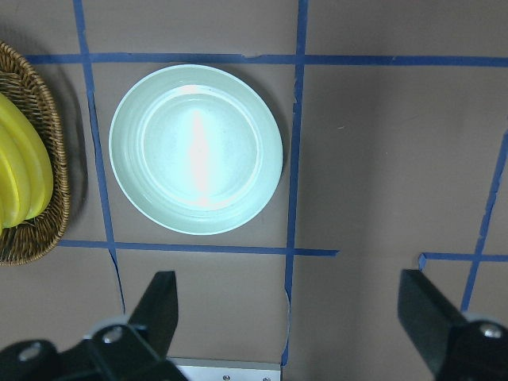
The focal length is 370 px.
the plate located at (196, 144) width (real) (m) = 0.197
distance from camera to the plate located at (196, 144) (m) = 0.433
